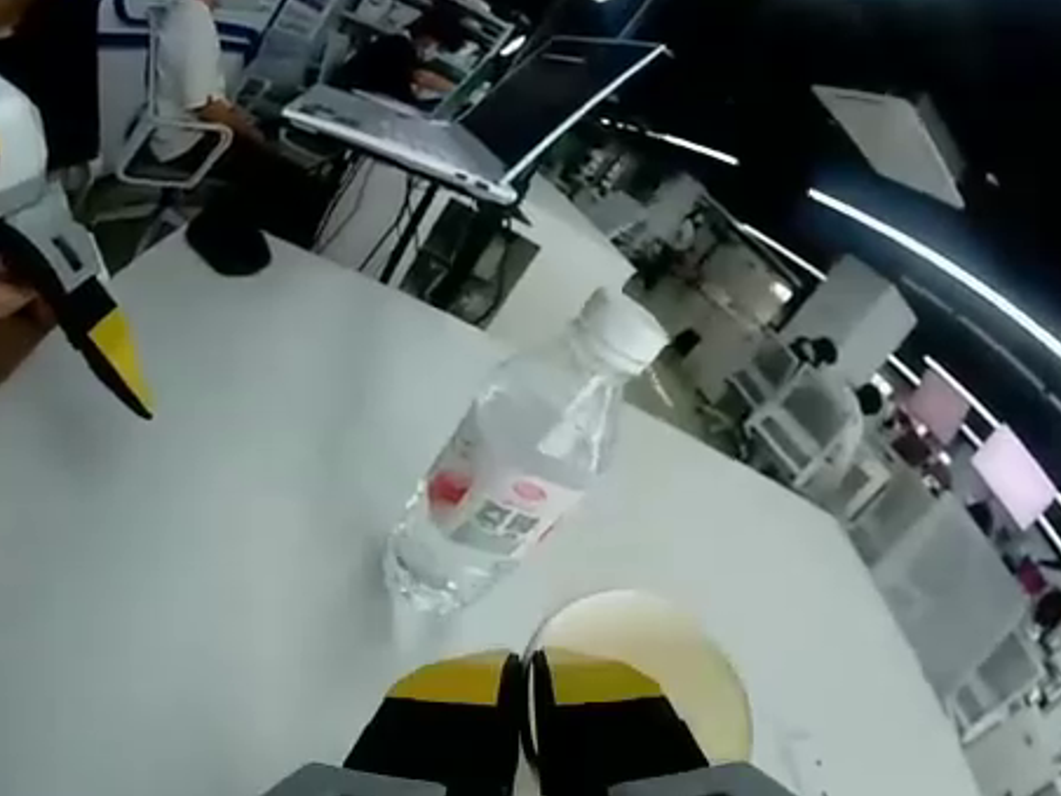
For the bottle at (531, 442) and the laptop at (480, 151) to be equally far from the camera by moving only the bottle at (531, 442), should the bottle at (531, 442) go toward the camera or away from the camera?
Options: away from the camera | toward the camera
away from the camera
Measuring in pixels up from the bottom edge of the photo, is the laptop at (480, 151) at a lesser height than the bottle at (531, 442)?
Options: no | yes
no
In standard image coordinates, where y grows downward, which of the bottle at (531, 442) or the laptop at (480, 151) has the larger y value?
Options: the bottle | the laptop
the bottle
